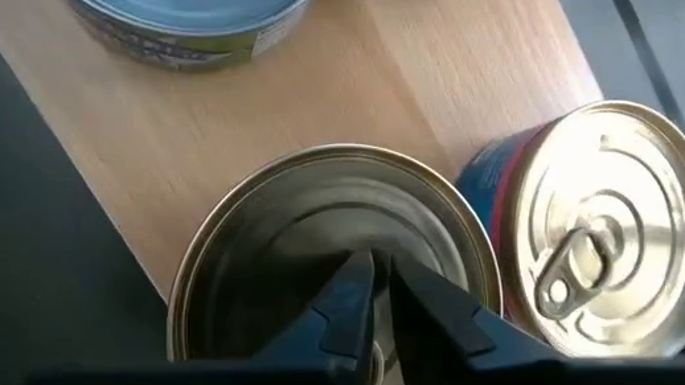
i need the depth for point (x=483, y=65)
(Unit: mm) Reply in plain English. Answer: I'd estimate 167 mm.
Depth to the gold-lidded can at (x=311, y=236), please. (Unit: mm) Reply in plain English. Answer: It's 101 mm away.
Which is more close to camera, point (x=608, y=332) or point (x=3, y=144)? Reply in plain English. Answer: The nearer one is point (x=608, y=332).
